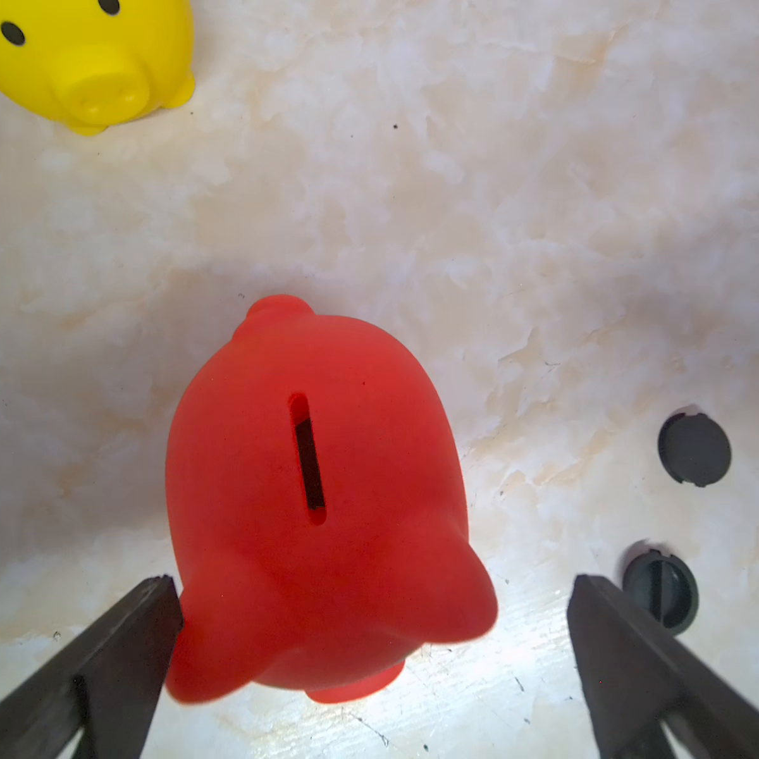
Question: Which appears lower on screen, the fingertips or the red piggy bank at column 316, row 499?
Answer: the fingertips

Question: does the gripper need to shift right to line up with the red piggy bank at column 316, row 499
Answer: no

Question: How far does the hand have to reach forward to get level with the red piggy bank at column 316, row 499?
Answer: 2.2 centimeters

